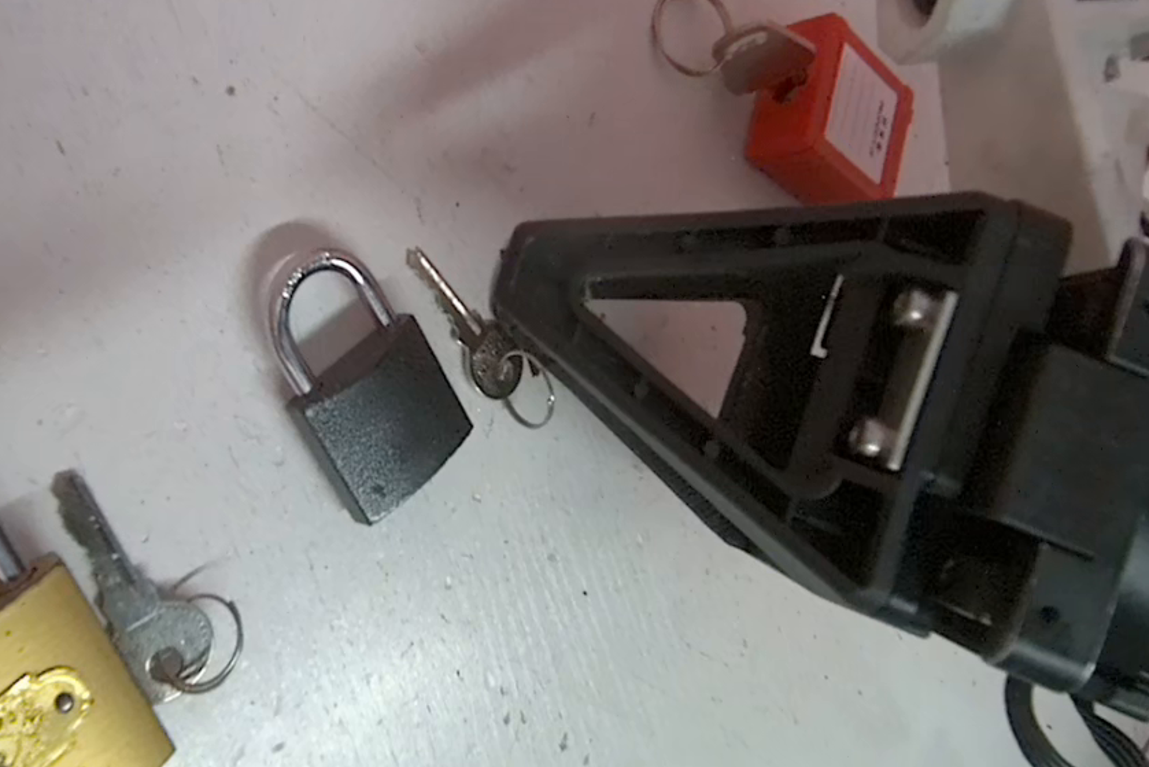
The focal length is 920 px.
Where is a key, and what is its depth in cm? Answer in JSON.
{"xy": [126, 597], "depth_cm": 16.8}
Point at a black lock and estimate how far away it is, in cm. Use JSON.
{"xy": [384, 419], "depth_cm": 18.7}
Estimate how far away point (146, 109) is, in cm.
17.1
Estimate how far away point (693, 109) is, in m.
0.253
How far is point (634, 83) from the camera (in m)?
0.240
